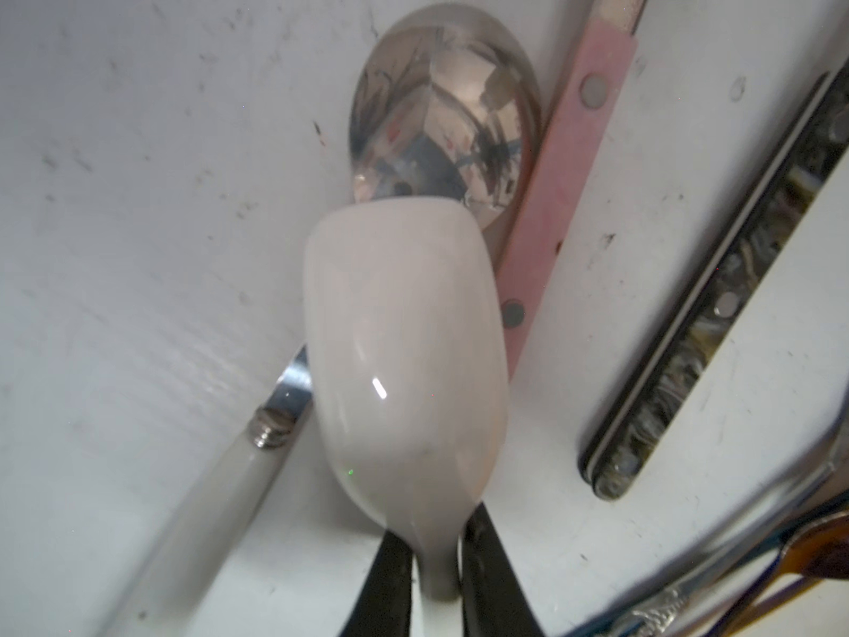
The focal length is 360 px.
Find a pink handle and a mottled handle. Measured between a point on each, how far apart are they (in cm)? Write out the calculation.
Pink handle: pixel (563, 182), depth ~ 8.0 cm
Mottled handle: pixel (728, 298), depth ~ 9.0 cm
Gap across the image ~ 5.1 cm
Depth gap = 9.0 - 8.0 = 1.0 cm
Total distance = sqrt(gap across the image**2 + depth gap**2) = sqrt(5.1**2 + 1.0**2) = 5.2 cm
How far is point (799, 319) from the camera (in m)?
0.107
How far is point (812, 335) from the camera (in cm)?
11.0
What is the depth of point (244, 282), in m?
0.076
